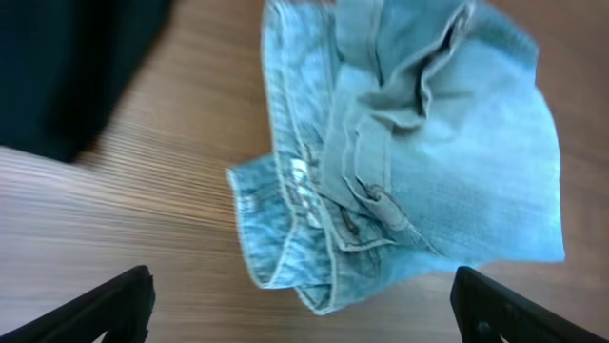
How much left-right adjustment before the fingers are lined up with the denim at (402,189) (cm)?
7.7 cm right or so.
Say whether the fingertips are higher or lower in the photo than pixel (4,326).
In the photo, the fingertips appear higher than pixel (4,326).
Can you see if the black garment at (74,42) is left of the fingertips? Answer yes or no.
yes
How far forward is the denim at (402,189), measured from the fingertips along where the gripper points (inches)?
Around 5.6 in forward.
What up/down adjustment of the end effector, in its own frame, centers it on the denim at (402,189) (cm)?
It's 4.6 cm down.
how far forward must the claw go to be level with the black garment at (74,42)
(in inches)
That'd be 4.6 in.
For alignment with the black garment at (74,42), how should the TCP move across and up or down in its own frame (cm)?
It's 13.0 cm left and 6.2 cm up.
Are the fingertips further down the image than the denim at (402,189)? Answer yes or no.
Yes.
